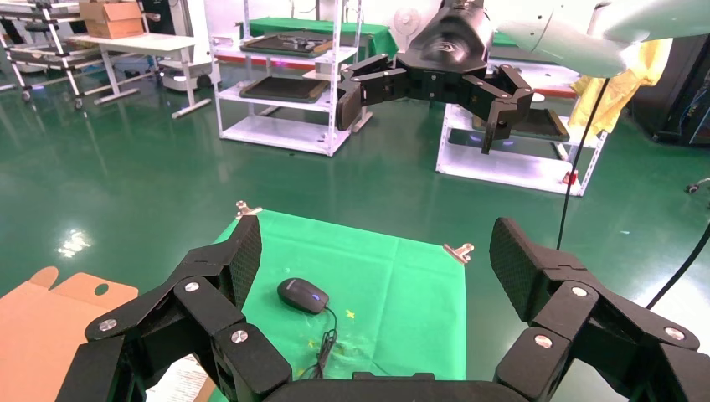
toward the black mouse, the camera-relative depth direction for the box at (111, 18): closer
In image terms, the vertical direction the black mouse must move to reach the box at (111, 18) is up.
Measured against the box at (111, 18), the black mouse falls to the right in the image.
